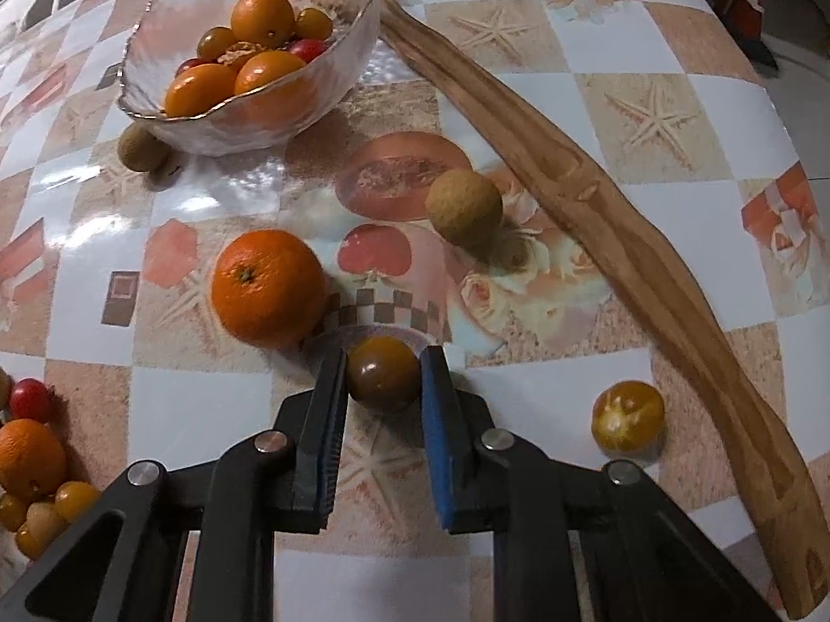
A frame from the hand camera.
| farthest of the long wooden tray and the small dark brownish tomato | the long wooden tray |
| distance from the loose orange mandarin located at [267, 286] to the small dark brownish tomato located at [381, 374] | 0.041 m |
| the loose orange mandarin real width | 0.038 m |
